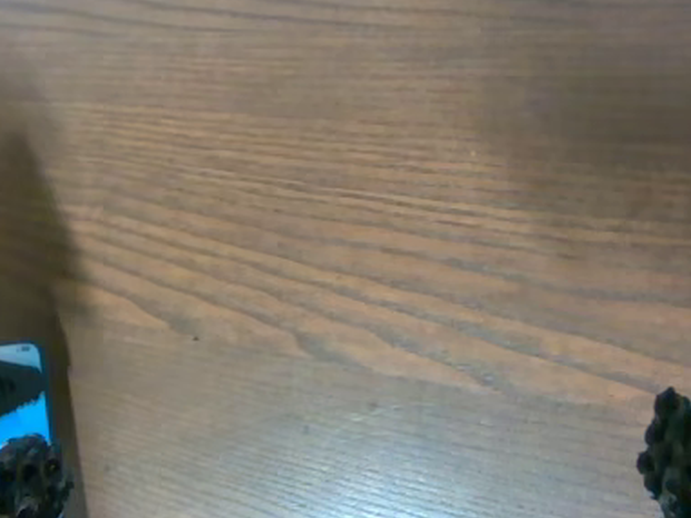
Camera-to-spot at (461, 399) range?
Answer: 11.2 in
Estimate the camera's range to the spot at (151, 491).
Answer: 12.8 in
What depth does the camera see the spot at (38, 220) at?
Answer: 15.2 in
More than 6 in between the camera and the spot at (385, 49)?
Answer: yes
The spot at (182, 174) — depth?
Answer: 14.1 in
How distant is the spot at (151, 491) from the spot at (661, 76)?
Answer: 13.4 in
